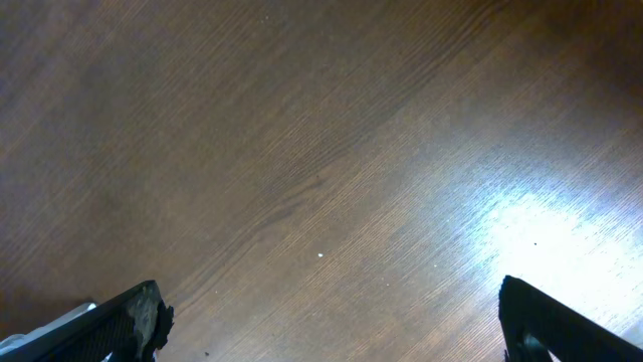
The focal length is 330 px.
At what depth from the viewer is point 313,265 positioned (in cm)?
37.7

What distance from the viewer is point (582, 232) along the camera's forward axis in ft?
1.19

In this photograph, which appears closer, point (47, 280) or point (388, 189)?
point (388, 189)

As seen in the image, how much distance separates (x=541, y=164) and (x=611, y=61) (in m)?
0.13

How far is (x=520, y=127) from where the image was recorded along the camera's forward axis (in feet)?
1.15

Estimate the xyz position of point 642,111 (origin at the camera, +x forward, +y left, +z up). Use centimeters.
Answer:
(34.6, -34.6, 7.3)

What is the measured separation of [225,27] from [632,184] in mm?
477

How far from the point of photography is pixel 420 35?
1.130ft

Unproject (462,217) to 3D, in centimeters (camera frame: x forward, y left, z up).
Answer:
(36.5, -16.2, -4.3)

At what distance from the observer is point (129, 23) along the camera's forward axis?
353 millimetres

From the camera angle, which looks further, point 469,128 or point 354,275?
point 354,275

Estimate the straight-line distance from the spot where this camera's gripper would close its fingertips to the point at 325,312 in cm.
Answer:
31.3

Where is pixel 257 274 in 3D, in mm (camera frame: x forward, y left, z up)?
(380, 71, -110)

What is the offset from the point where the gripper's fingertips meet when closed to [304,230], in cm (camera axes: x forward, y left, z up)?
(27.8, 1.5, -2.3)

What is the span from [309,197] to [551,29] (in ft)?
1.02

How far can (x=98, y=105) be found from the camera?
0.36 meters

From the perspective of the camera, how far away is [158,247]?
1.245ft

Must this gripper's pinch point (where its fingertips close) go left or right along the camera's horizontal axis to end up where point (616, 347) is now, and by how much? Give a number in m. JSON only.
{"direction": "right", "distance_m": 0.054}

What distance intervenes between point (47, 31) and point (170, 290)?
0.32 meters

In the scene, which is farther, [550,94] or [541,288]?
[541,288]

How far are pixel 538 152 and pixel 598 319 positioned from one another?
0.688ft

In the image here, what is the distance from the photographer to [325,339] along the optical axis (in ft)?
1.27

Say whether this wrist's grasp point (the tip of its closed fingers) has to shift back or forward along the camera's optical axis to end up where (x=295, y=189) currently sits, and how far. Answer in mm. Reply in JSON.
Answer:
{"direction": "forward", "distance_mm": 273}

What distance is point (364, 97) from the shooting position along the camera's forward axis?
13.92 inches

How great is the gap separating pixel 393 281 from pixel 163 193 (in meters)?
0.28
